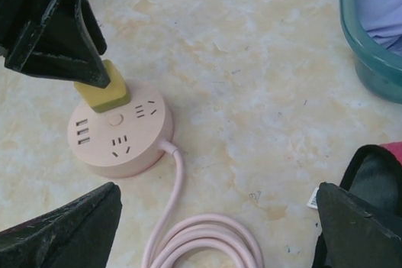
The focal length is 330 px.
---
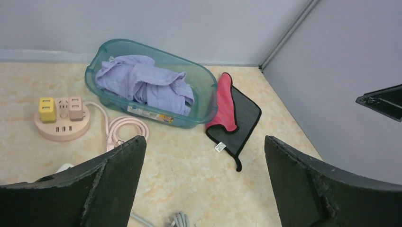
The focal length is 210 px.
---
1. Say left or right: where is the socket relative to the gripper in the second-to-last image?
left
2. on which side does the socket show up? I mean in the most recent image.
left
